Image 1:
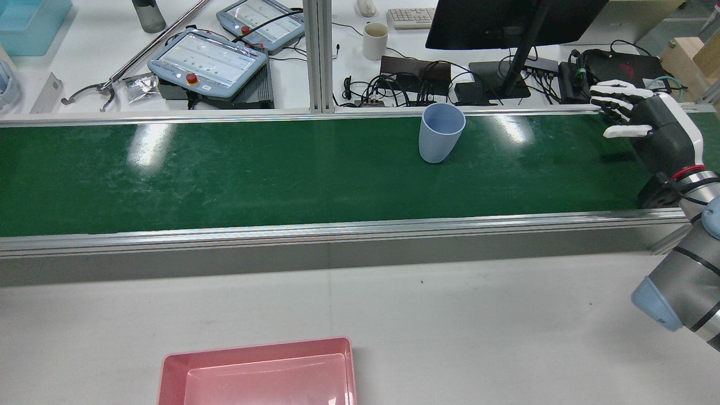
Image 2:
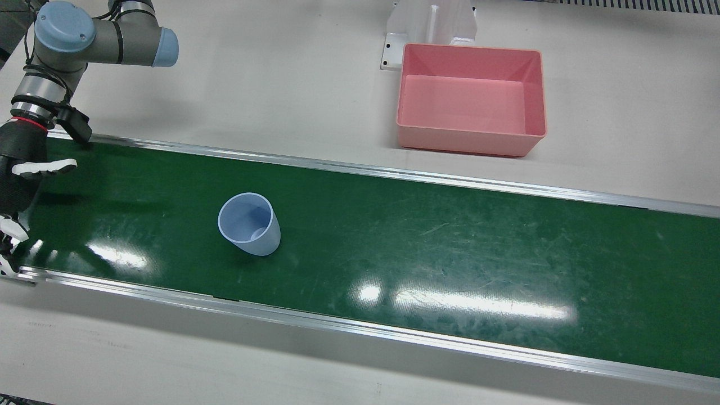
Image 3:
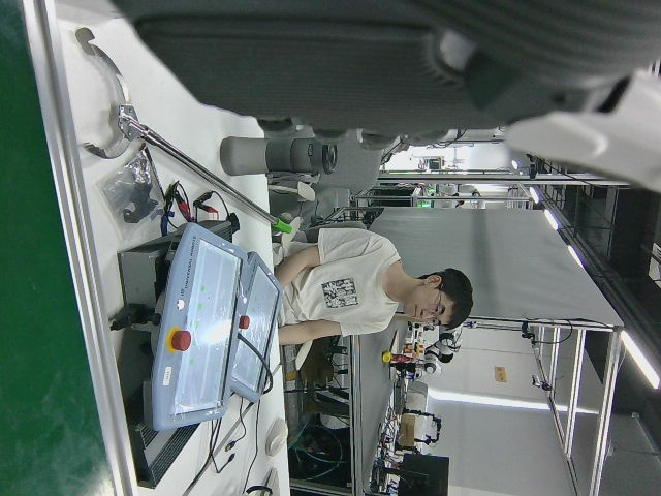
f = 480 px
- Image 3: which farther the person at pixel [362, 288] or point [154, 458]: The person at pixel [362, 288]
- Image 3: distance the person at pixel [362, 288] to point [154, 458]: 98.7cm
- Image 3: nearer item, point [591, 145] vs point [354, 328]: Point [591, 145]
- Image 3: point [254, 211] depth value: 114.1cm
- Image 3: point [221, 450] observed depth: 103.4cm
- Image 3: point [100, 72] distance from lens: 66.8cm
